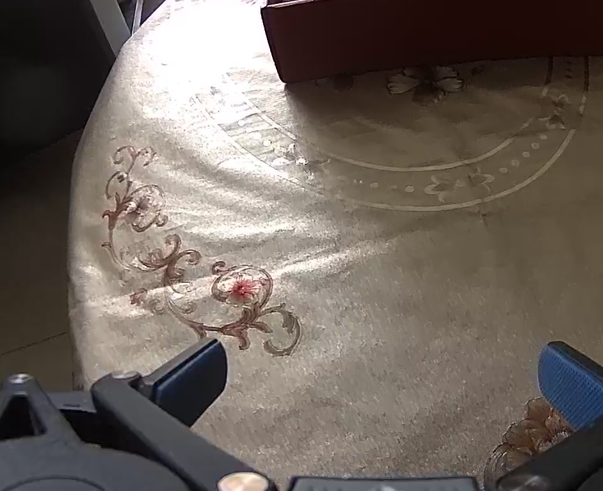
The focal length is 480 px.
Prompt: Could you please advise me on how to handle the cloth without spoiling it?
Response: Lift it gently by its edge and avoid snagging or pulling the fabric.

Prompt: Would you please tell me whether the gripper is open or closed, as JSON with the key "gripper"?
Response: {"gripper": "open"}

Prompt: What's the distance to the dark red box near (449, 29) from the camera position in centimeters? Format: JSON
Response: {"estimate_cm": 29.6}

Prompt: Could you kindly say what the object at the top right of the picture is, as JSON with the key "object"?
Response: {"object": "dark red box"}

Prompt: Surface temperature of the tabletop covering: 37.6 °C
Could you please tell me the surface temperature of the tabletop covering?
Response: 37.6 °C

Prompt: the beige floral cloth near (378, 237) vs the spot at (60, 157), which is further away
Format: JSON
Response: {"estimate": "spot at (60, 157)"}

